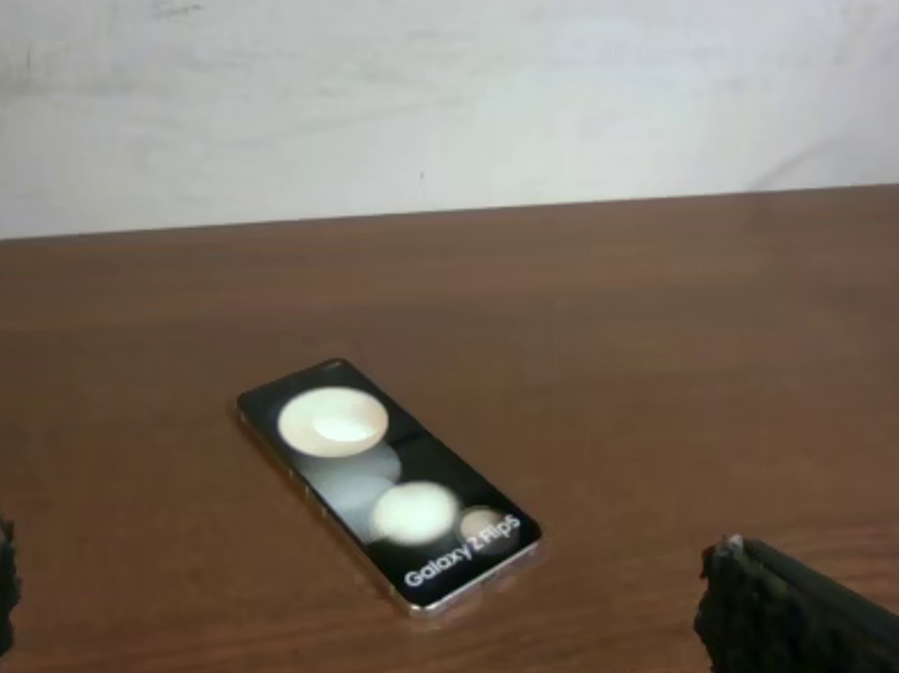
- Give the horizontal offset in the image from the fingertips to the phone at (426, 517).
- 2.3 centimeters to the right
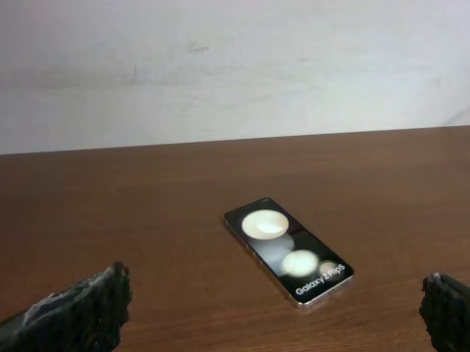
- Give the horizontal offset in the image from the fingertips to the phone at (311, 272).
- 3.0 centimeters to the right
